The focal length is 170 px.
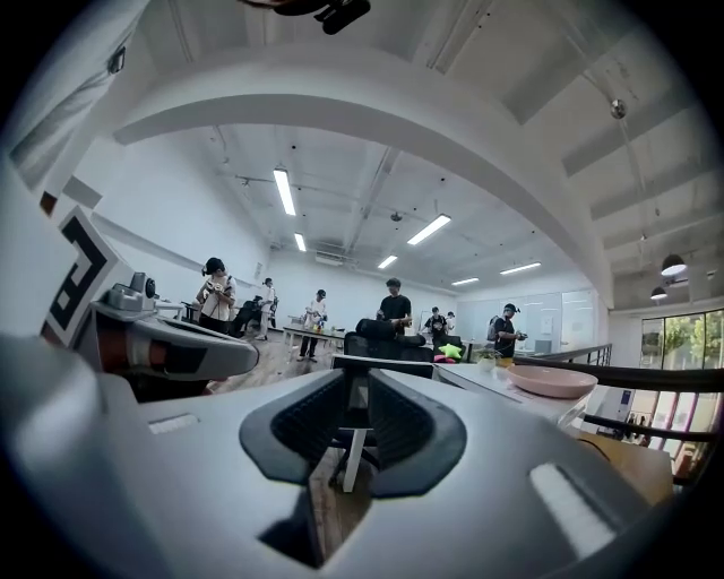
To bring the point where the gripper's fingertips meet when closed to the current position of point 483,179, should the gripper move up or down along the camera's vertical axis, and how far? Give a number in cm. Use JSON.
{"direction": "up", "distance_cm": 78.2}

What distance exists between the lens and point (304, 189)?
3056mm

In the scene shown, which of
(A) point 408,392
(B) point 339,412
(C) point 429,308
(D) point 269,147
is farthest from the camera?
(C) point 429,308

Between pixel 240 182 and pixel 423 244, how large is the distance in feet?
15.480

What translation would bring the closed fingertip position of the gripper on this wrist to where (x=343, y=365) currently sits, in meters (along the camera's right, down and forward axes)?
(-0.044, 0.186, 0.371)

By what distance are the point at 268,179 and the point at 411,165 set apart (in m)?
2.594

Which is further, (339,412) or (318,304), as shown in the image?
(318,304)

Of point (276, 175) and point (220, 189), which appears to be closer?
point (276, 175)

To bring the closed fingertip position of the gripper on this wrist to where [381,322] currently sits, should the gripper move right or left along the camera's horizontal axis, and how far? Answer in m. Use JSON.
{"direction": "right", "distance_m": 0.202}

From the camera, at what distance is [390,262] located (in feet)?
18.944

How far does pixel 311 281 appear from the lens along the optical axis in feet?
17.468

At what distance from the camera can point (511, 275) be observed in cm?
418.0

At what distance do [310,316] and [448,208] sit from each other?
3.513m

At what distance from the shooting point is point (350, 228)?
4.351 m

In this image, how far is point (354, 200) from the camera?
3.258 m

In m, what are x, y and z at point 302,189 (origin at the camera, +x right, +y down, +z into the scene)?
(-1.166, -1.937, 3.063)

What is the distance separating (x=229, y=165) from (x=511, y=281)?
7520 mm

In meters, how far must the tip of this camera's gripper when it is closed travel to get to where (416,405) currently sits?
0.054

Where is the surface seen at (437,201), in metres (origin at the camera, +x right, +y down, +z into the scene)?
(1.524, -1.668, 3.021)

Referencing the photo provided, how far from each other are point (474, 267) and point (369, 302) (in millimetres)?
3777

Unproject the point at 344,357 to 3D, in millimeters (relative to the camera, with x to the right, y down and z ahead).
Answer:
(-48, 215, 481)

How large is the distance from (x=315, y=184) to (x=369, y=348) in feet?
9.884

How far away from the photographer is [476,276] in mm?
5198

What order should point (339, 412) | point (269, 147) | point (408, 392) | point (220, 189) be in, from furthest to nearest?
point (220, 189), point (269, 147), point (339, 412), point (408, 392)

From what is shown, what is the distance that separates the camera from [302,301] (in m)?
5.137

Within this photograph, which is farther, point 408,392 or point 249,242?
point 249,242

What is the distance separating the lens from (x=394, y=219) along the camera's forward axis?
2.732 meters
